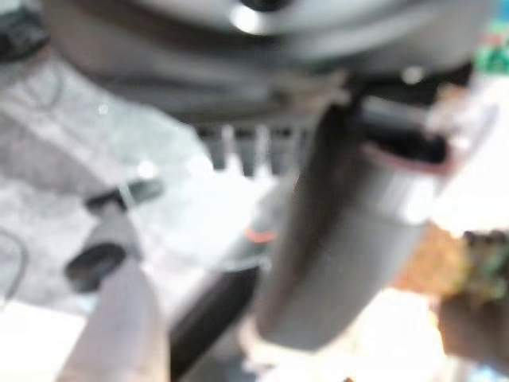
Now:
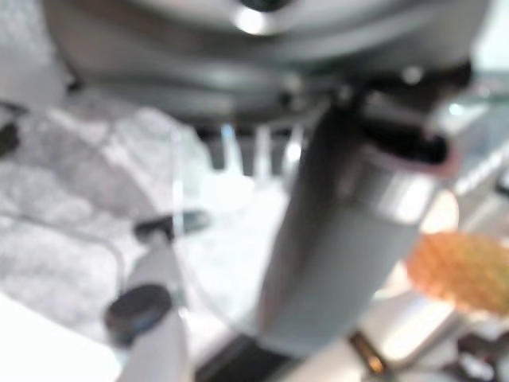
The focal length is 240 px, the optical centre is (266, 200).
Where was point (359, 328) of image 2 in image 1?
hidden
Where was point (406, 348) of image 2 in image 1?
hidden
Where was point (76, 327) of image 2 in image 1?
[47, 306]
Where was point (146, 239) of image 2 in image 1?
[99, 211]
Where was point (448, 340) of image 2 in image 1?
hidden
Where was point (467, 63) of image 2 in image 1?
on the gripper
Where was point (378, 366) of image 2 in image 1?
hidden
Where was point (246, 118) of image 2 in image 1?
on the gripper
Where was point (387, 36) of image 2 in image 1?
on the gripper
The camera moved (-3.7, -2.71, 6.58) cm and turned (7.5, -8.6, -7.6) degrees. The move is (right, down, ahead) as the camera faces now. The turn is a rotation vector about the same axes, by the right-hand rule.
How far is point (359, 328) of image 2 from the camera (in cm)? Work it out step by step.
In image 1: hidden, so can't triangulate
Estimated depth ≈ 66.2 cm
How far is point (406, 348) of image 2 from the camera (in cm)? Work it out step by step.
In image 1: hidden, so can't triangulate
Estimated depth ≈ 58.4 cm
